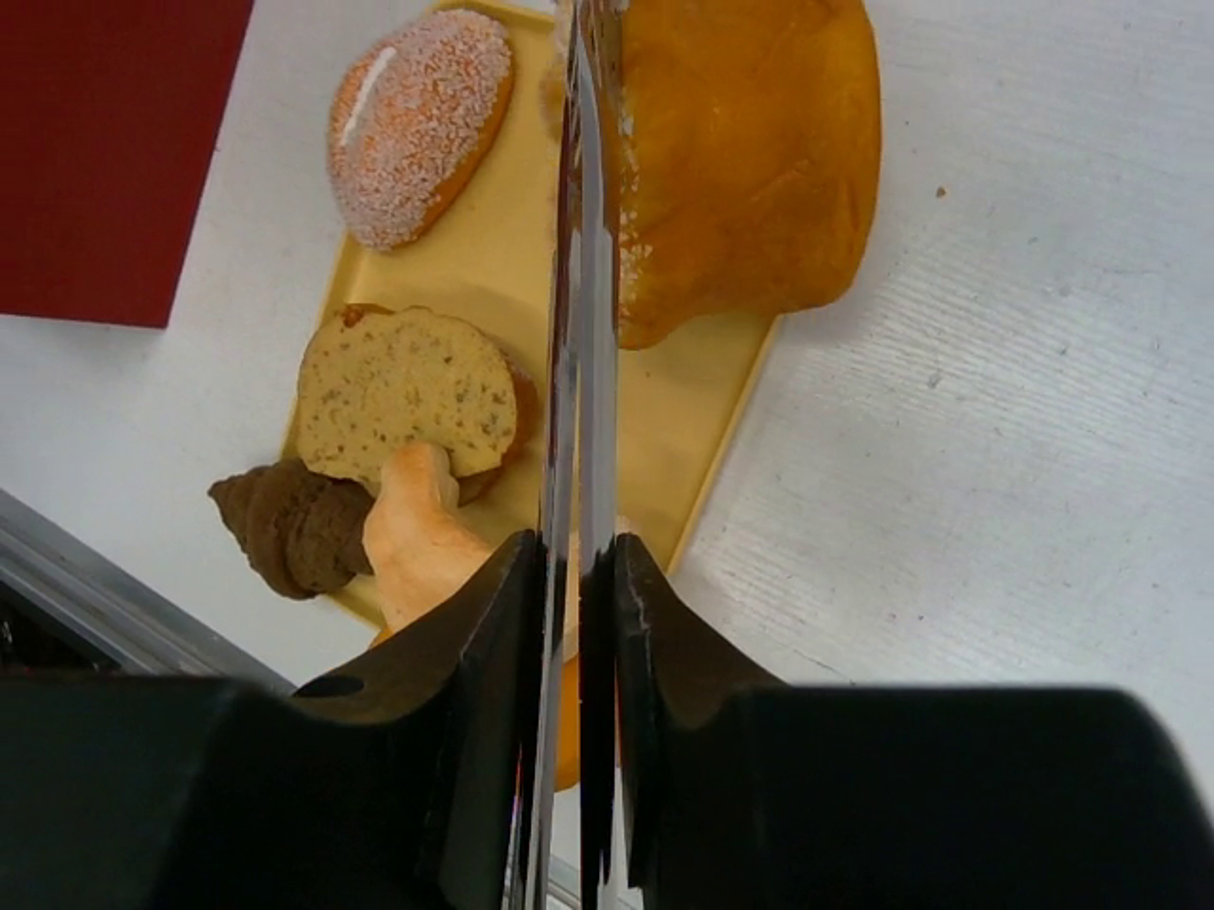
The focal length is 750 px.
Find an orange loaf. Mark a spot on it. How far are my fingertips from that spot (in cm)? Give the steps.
Where the fingertips would meet: pixel (576, 548), depth ≈ 14.9 cm
Orange loaf: pixel (423, 99), depth ≈ 31.2 cm
Forward = object depth − fingertip depth = 31.2 − 14.9 = 16.3 cm
Right of the fingertips ≈ -7.1 cm
Down from the fingertips ≈ -17.2 cm
Total distance = √(forward² + right² + down²) = √(16.3² + (-7.1)² + (-17.2)²) = 24.7 cm
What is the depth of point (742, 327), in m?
0.321
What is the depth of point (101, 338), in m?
0.458
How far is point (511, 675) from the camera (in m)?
0.098
